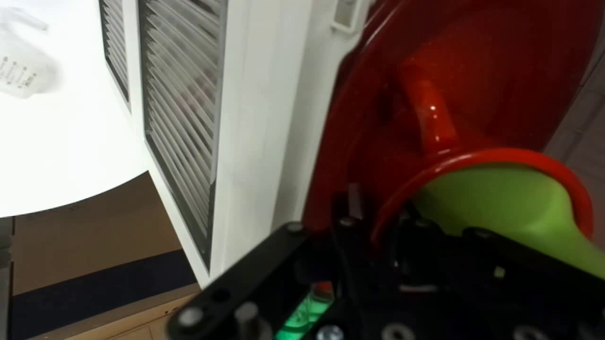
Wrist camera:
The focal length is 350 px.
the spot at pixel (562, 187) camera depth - 14.3 centimetres
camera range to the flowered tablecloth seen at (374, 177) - can't see any flowered tablecloth
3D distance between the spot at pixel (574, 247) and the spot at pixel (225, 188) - 15.6 centimetres
